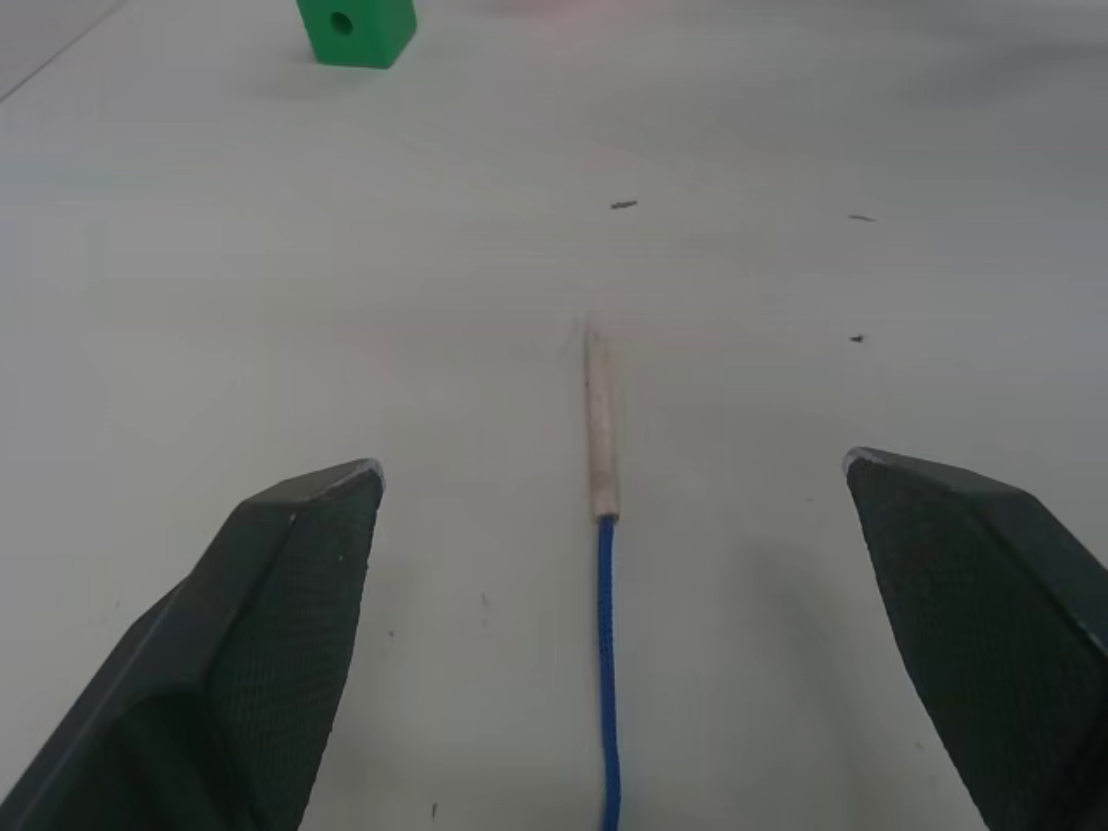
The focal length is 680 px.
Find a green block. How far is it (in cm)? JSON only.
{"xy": [352, 33], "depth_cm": 22.8}
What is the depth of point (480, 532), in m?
0.13
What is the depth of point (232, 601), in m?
0.06
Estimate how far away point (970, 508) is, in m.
0.07
